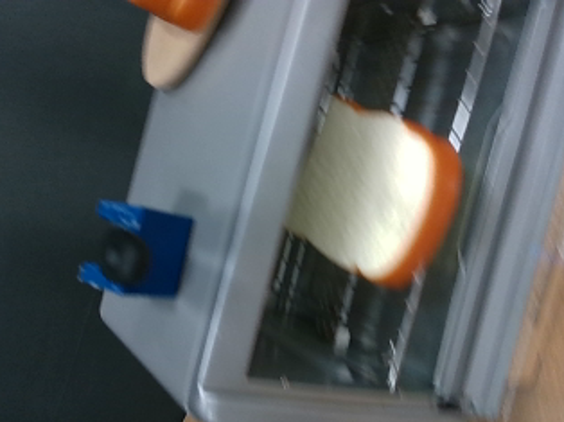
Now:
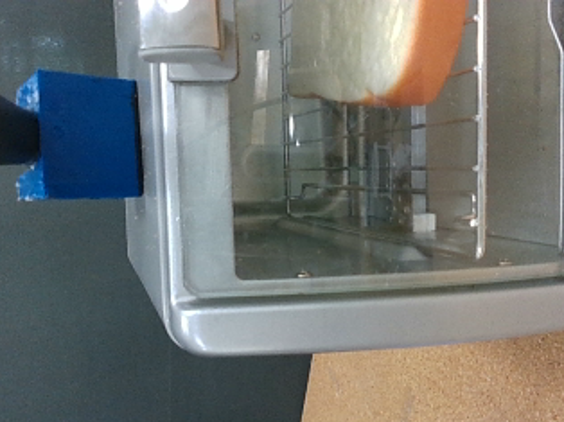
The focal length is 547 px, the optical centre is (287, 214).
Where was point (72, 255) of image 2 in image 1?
[5, 273]
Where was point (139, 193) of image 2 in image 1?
[172, 292]
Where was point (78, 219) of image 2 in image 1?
[22, 242]
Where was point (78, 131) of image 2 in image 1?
[150, 248]
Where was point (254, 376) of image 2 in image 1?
[132, 412]
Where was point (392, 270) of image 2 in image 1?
[337, 392]
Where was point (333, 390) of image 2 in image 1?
out of view
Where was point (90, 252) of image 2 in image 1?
[23, 273]
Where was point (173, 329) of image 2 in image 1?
[190, 404]
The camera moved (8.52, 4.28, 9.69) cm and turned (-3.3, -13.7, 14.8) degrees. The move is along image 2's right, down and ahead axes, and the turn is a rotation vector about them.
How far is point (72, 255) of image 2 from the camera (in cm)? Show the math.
In image 1: (5, 273)
Lens distortion: small
Corrected for the turn = (5, 273) rotated by (3.3, 13.7, -14.8) degrees = (173, 286)
Parallax in x = 173 - 72 = 101 px
Pixels from centre = 173 - 287 = -114 px
Depth = (focal length · move right - pixels from centre · move ahead) / parallax = (547 · 8.52 - (-114) · 9.69) / 101 = (4660.44 - (-1104.66)) / 101 = 5765.1 / 101 = 57.1 cm
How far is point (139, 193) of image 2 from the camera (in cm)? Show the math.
In image 1: (172, 292)
Lens distortion: small
Corrected for the turn = (172, 292) rotated by (3.3, 13.7, -14.8) degrees = (322, 269)
Parallax in x = 322 - 139 = 183 px
Pixels from centre = 322 - 287 = 35 px
Depth = (focal length · move right - pixels from centre · move ahead) / parallax = (547 · 8.52 - 35 · 9.69) / 183 = (4660.44 - 339.15) / 183 = 4321.29 / 183 = 23.6 cm
